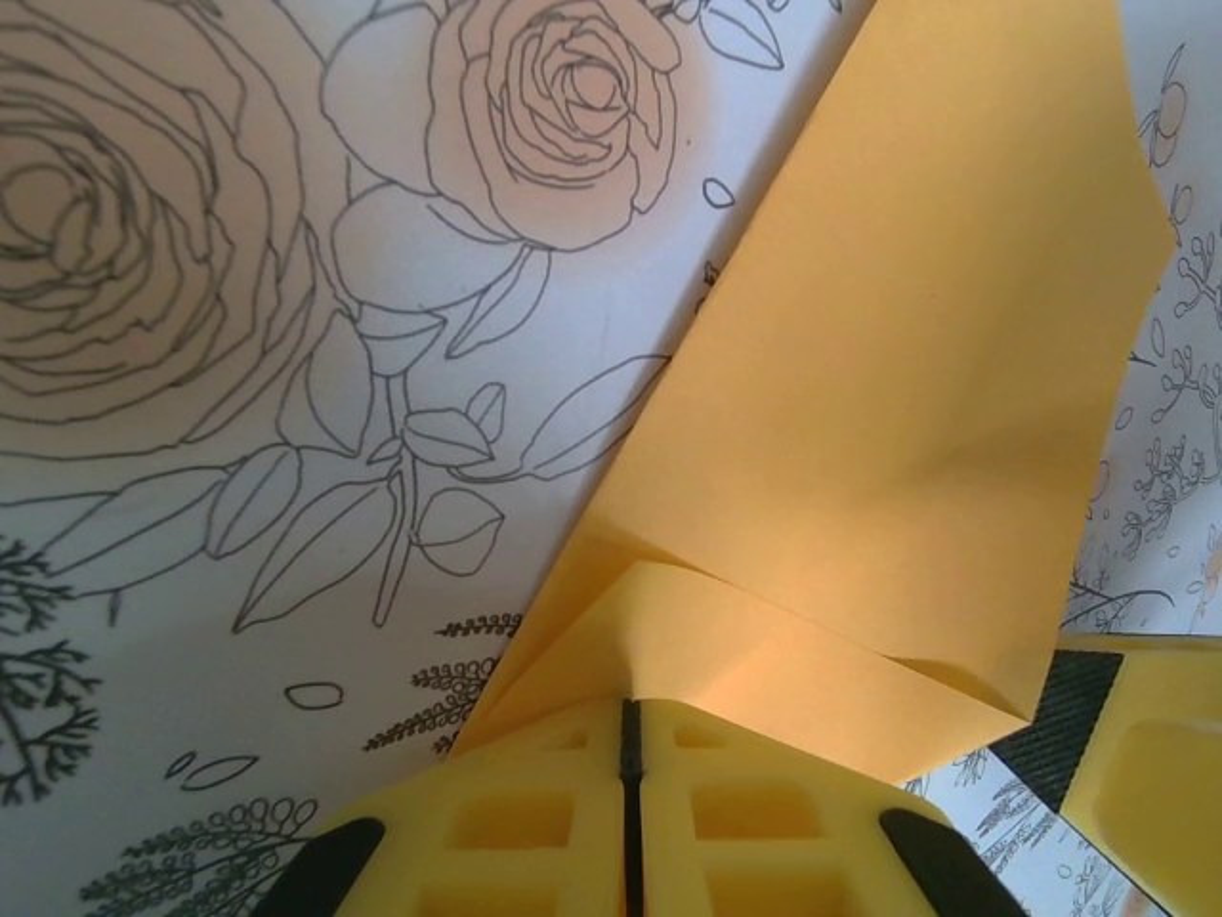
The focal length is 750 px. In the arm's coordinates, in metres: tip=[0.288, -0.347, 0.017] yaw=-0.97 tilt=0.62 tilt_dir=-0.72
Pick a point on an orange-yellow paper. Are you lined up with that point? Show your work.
Orange-yellow paper: at (854, 469)
Spot straight below the gripper: (625, 726)
Gap right in the image ≈ 0.038 m
Gap up in the image ≈ 0.027 m
Image right, in the arm's axes = (cos(yaw), sin(yaw)) = (cos(-0.97), sin(-0.97)) = (0.565, -0.825)
Image up, in the arm's axes = (-sin(yaw), cos(yaw)) = (0.825, 0.565)
Move = gap right × image right + gap up × image up = 0.038 × (0.565, -0.825) + 0.027 × (0.825, 0.565) = (0.044, -0.016) m
Goal = tip + move = (0.288, -0.347) + (0.044, -0.016) = (0.332, -0.363) m
Distance to move = √(0.044² + (-0.016)²) = 0.047 m
Lined up (within 0.02 m)? 0.047 ≥ 0.02, so no
